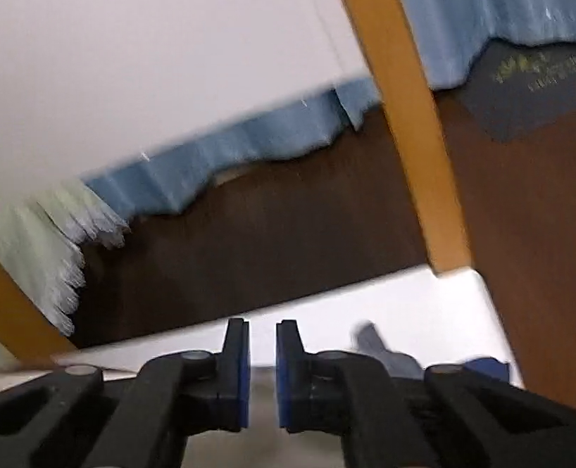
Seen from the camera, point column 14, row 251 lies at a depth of 77.0 cm.
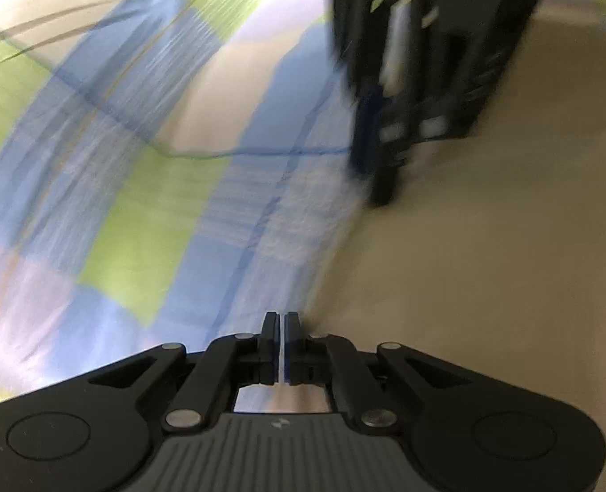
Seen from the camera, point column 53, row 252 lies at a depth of 25.6 cm.
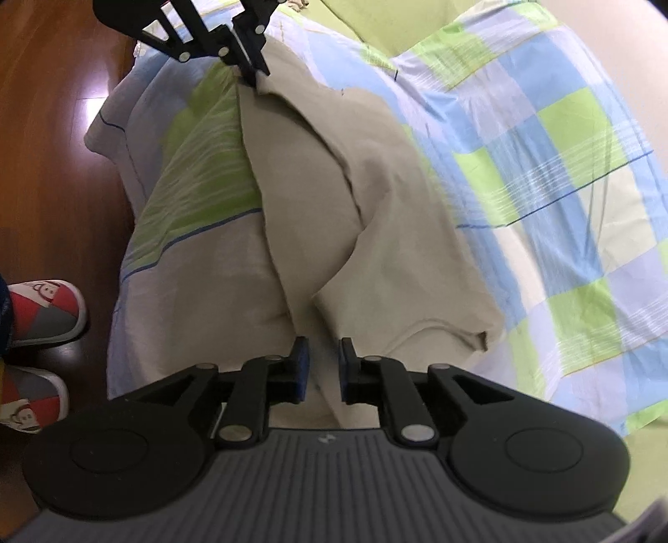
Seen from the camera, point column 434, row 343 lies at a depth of 19.9 cm.
